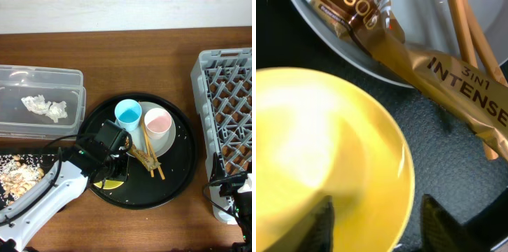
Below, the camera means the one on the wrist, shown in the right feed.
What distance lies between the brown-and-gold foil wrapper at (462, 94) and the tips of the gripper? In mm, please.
I estimate 70 millimeters.
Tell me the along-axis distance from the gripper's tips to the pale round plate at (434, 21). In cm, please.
About 10.2 centimeters.
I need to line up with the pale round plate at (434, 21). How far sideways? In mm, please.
My estimate is 39 millimeters to the right.
